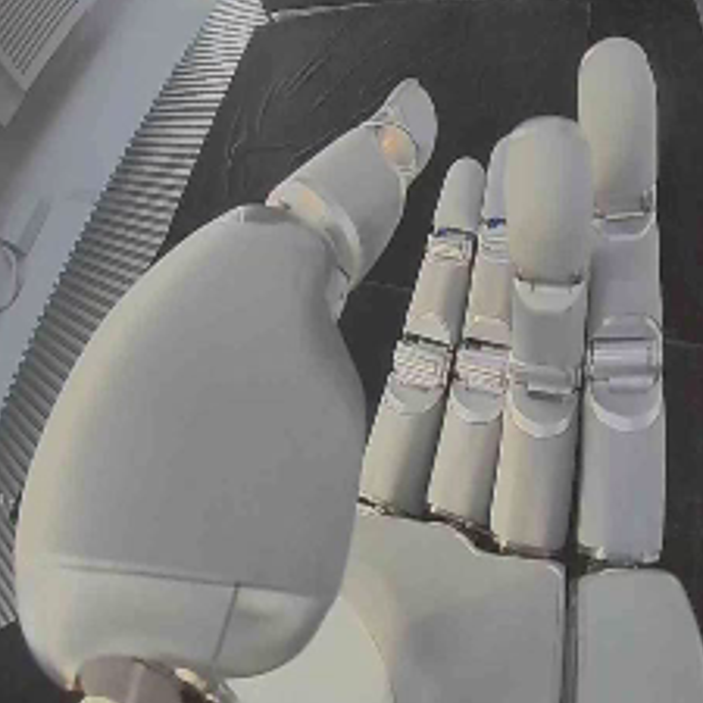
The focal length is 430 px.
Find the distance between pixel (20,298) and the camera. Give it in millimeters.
Close to 1255 millimeters.
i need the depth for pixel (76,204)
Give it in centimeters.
134.3 centimeters.
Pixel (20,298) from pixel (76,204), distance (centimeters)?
35.1 centimeters or so.
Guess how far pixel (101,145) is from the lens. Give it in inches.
Approximately 56.5 inches.
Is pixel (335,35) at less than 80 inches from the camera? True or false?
true
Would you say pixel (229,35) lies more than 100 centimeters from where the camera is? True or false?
true
